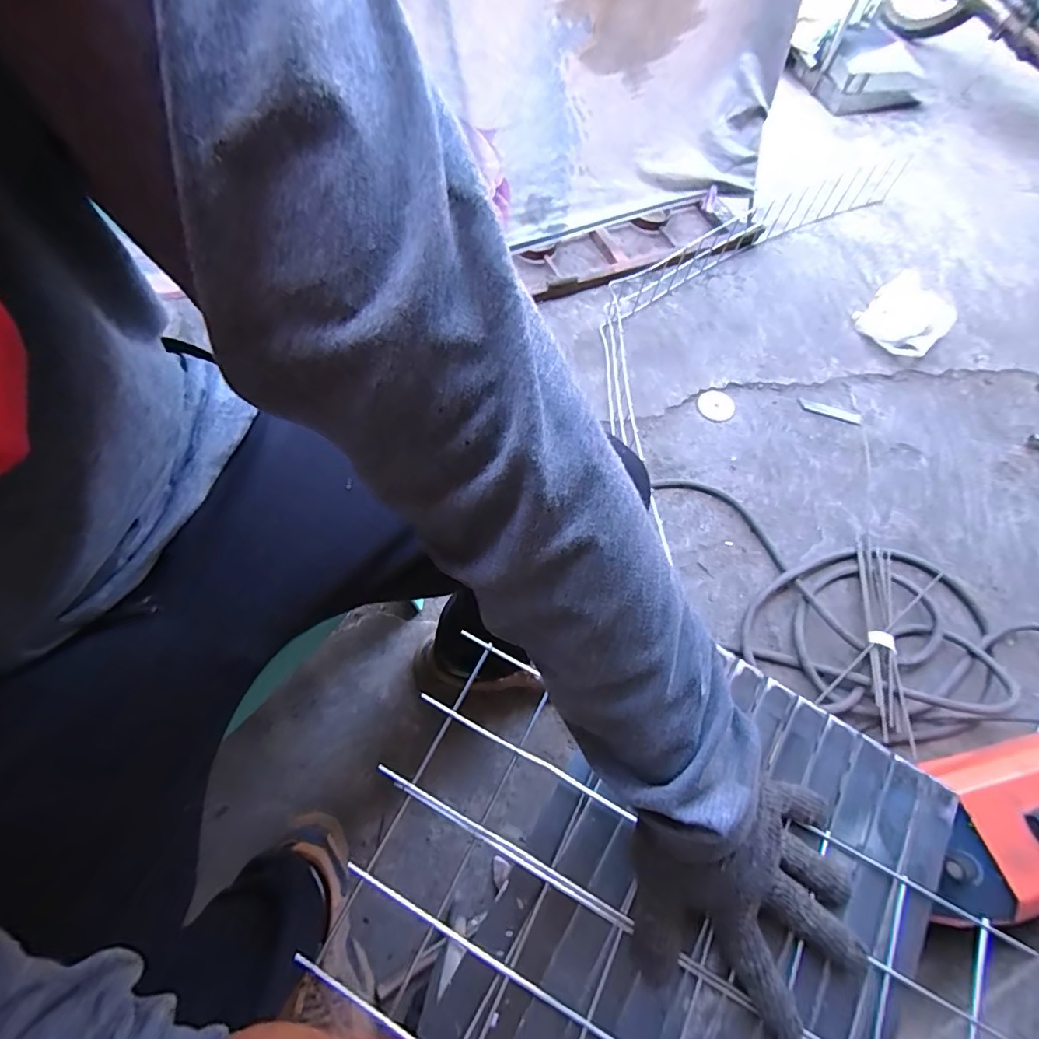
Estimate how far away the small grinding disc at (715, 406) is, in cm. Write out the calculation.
Edge pixels: (696, 406), (735, 406)
True span ≈ 7.8 cm
Span in the image = 735 - 696 = 39 px
Focal length ≈ 520 px
Depth = focal length * true span / span in the image = 520 * 7.8 / 39 = 104.0 cm
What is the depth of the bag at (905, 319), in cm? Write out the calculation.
Edge pixels: (920, 274), (861, 336)
True span ≈ 18.8 cm
Span in the image = sqrt((920 - 861)^2 + (336 - 274)^2) = 86 px
Depth = focal length * true span / span in the image = 520 * 18.8 / 86 = 113.7 cm
